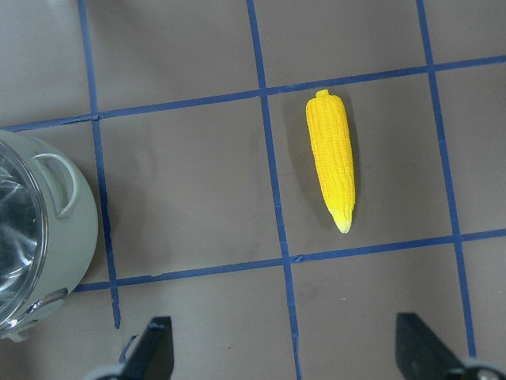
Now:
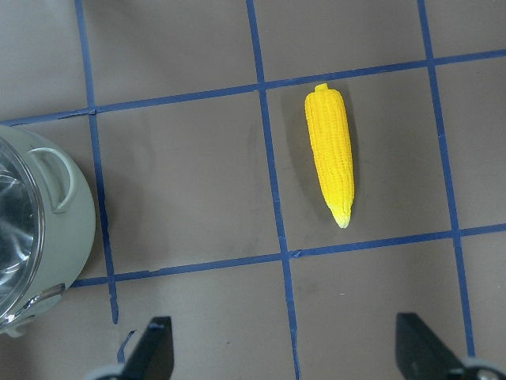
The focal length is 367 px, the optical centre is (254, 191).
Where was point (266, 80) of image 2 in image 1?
[267, 86]
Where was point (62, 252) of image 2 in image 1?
[65, 257]
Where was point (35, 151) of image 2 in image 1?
[39, 157]
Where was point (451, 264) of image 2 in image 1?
[453, 268]
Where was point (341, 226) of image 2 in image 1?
[342, 231]
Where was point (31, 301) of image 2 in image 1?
[34, 305]
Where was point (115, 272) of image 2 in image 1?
[118, 277]
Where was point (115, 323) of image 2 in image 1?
[117, 328]
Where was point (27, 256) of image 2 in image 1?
[30, 261]
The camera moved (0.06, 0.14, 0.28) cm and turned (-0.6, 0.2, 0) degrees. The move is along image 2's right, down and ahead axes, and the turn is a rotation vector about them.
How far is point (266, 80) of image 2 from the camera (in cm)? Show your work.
Match in image 1: (267, 86)
Lens distortion: small
Corrected for the turn = (267, 86) rotated by (0.6, -0.2, 0) degrees = (266, 82)
Parallax in y = 82 - 80 = 2 px, too small to triangulate
Estimated depth ≈ 51.0 cm
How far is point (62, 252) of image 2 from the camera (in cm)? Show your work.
Match in image 1: (65, 257)
Lens distortion: small
Corrected for the turn = (65, 257) rotated by (0.6, -0.2, 0) degrees = (64, 253)
Parallax in x = 64 - 62 = 2 px, too small to triangulate
Estimated depth ≈ 41.6 cm
